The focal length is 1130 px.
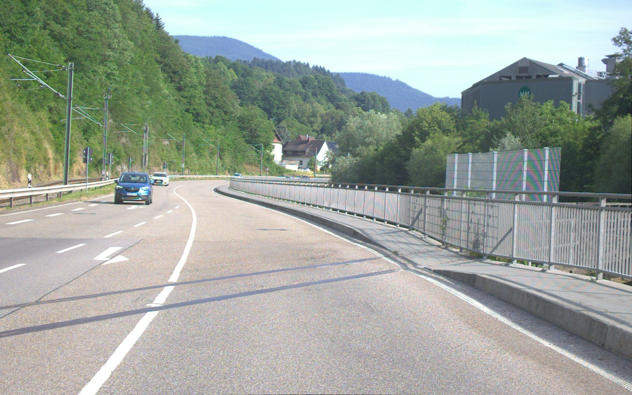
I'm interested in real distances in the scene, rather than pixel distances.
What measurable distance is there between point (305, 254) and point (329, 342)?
11229 millimetres

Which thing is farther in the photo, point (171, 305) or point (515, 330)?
point (171, 305)

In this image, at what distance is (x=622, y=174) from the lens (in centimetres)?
7118

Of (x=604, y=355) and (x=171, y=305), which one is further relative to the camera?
(x=171, y=305)

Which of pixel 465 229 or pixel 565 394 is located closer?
pixel 565 394

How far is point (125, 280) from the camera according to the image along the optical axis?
16136mm

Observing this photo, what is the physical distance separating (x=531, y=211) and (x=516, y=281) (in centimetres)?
484

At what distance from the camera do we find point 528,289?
1384 centimetres

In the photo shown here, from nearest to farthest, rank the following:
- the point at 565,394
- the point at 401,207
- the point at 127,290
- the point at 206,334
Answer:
the point at 565,394
the point at 206,334
the point at 127,290
the point at 401,207

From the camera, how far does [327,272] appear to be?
59.6 ft

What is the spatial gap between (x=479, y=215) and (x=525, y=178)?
1.25 meters

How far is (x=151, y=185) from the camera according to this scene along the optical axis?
56034 millimetres

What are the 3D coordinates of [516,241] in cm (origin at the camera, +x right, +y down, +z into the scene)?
(367, 86, 2047)

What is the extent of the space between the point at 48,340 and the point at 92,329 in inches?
37.2

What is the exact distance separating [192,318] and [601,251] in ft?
20.7

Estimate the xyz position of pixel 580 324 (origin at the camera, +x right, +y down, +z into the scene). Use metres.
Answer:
(2.67, 1.30, 11.27)

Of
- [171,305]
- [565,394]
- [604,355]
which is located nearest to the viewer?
[565,394]

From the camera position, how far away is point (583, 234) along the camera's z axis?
16.6 m

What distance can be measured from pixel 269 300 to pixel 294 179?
2058 inches

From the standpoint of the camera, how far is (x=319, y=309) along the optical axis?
13.1 metres

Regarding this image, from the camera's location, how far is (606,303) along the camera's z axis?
40.5ft

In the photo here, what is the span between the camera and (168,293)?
14579 mm

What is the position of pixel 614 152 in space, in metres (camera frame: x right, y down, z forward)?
(20.98, -2.83, 78.73)
